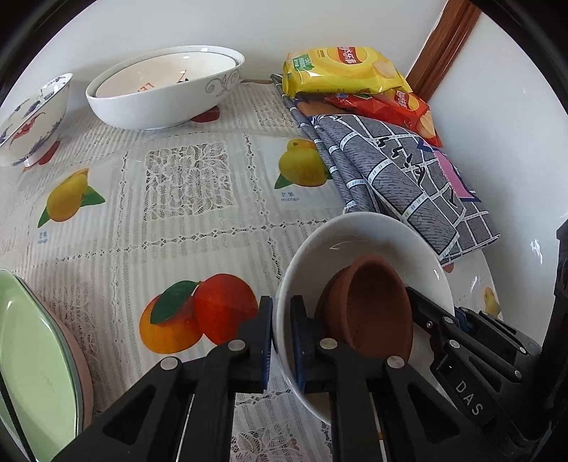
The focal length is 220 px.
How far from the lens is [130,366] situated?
10.3 cm

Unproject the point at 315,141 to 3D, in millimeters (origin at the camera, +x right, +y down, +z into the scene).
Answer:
(38, -116, 219)

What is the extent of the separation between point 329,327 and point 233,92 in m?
0.32

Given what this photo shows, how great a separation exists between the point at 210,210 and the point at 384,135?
208mm

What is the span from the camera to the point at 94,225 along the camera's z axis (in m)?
0.13

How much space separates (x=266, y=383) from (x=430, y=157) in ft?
1.02

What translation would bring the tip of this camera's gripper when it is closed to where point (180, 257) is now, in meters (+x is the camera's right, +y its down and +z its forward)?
(-0.071, -0.027, 0.014)

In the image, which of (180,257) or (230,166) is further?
(230,166)

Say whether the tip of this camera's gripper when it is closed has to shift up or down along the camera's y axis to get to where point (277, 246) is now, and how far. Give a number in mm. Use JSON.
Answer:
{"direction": "up", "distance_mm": 36}

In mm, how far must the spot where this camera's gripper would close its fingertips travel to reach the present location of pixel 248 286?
29

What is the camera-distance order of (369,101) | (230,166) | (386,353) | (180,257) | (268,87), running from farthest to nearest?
(268,87)
(369,101)
(230,166)
(180,257)
(386,353)

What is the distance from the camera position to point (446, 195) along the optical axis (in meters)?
0.22

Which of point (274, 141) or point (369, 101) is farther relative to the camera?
point (369, 101)

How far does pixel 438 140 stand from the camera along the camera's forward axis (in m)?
0.26

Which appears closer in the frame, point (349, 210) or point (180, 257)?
point (180, 257)

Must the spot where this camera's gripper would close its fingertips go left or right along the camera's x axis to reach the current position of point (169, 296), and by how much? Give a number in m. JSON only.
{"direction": "left", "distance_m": 0.075}

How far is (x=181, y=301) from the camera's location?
132mm

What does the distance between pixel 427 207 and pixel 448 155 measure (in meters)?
0.41

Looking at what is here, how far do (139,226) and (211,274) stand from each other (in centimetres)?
7.2

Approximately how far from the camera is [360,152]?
169mm

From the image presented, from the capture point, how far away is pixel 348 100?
0.867 feet

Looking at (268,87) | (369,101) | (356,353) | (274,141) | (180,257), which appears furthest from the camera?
(268,87)

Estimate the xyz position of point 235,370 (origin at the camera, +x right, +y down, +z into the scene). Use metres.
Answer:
(-0.016, 0.044, 0.069)

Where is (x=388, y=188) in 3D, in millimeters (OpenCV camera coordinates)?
(86, -47, 155)

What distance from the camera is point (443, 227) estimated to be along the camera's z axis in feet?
0.43

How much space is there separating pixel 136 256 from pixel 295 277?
117 millimetres

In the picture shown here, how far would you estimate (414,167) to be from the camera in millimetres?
215
